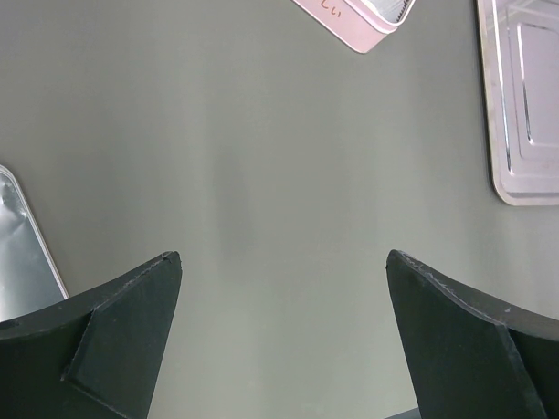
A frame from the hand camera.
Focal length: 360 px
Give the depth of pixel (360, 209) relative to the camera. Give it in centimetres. ~38.4 cm
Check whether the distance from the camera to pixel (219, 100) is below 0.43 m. yes
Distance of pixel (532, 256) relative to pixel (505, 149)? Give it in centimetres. ~14.9 cm
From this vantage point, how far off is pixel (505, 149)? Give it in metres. ~0.471 m
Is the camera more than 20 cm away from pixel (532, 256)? yes
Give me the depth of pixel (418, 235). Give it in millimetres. ~408 mm
